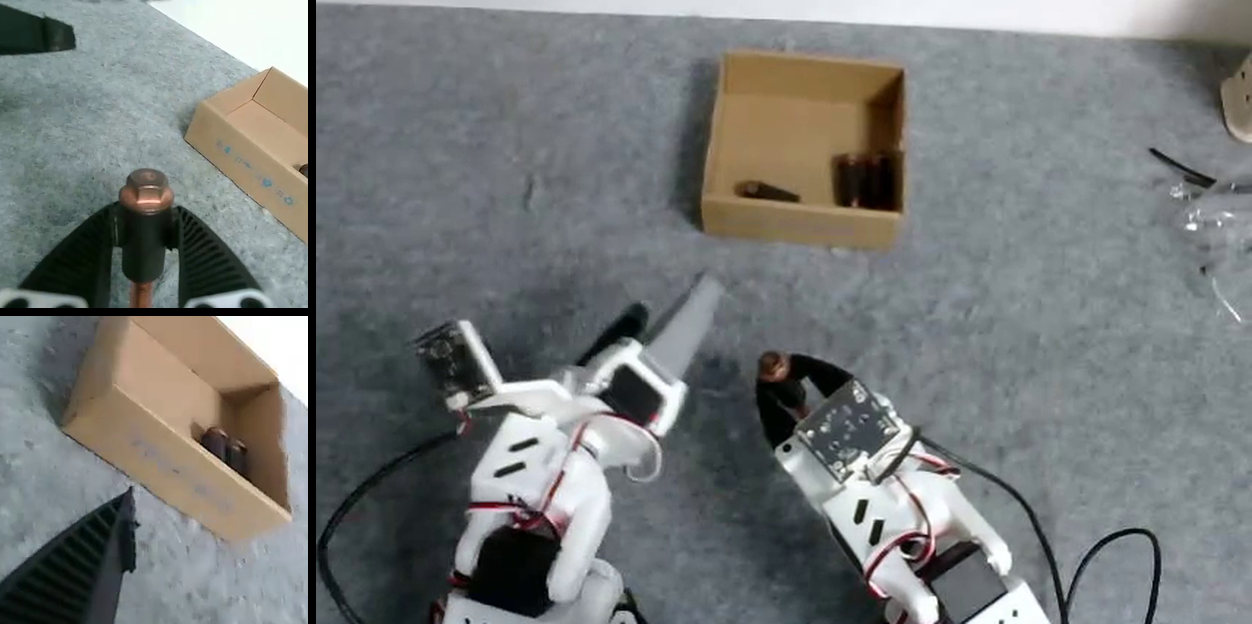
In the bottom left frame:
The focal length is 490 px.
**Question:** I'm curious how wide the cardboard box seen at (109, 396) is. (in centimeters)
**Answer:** 16.5 cm, roughly.

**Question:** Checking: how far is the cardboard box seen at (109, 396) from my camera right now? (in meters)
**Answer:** Roughly 0.263 m.

